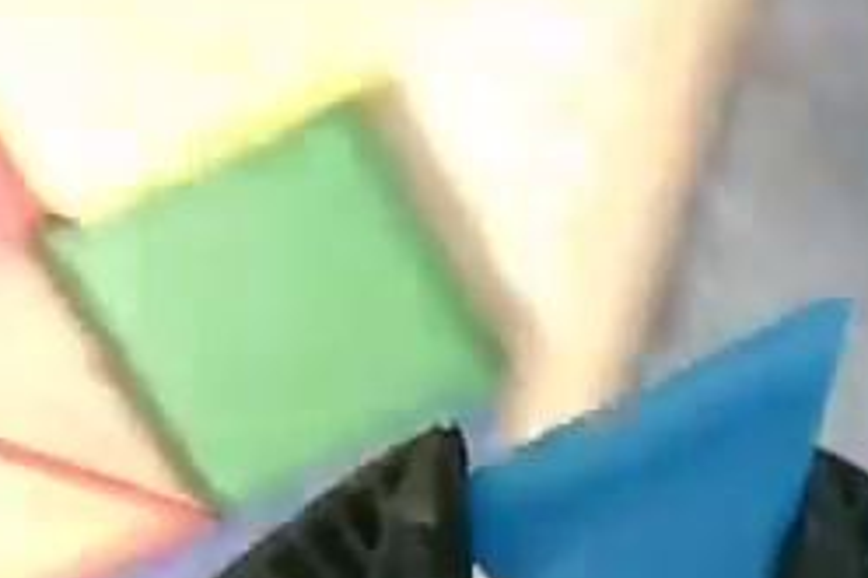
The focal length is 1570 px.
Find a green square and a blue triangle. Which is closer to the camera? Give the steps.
Green square: at (278, 303), depth ≈ 16.9 cm
Blue triangle: at (628, 530), depth ≈ 12.1 cm
Depths: 12.1 < 16.9
Closer to the camera: blue triangle
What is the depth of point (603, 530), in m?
0.121
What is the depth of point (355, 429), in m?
0.173
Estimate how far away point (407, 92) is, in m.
0.169
